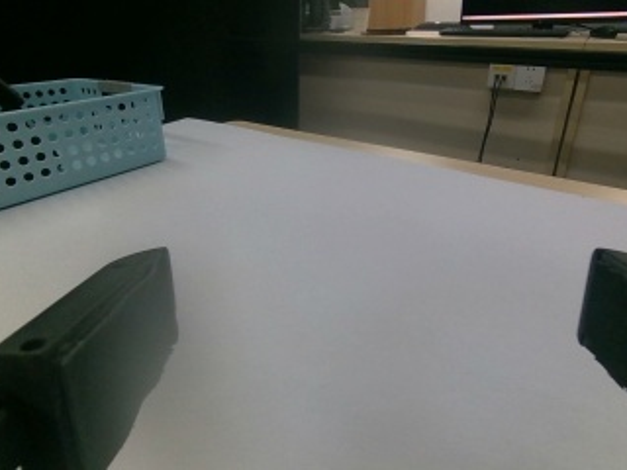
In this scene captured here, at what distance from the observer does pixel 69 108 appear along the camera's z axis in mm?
419

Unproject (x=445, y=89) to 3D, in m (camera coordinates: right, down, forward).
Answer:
(0.471, -0.518, 1.481)

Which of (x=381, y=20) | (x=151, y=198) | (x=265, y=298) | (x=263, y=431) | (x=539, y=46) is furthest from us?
(x=381, y=20)

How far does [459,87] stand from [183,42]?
0.91 metres

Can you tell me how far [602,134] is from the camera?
4.133ft

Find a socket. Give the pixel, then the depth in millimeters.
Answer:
(520, 81), 1318 millimeters

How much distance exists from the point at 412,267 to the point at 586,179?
1338 millimetres

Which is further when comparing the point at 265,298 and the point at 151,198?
the point at 151,198

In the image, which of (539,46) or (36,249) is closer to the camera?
(36,249)

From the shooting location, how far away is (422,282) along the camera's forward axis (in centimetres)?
27.8

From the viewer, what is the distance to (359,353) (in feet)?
0.73

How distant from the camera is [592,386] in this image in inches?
7.68

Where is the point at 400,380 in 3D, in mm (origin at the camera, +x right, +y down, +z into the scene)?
(43, 71, 206)

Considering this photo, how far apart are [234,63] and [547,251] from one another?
113.1 centimetres

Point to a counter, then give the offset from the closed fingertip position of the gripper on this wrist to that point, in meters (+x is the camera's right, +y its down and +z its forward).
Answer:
(530, 40), offset (0.657, -0.612, 1.163)

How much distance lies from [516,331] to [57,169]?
0.43 metres

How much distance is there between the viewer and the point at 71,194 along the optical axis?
1.420ft

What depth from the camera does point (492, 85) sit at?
1372 millimetres

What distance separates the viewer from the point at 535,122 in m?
1.35
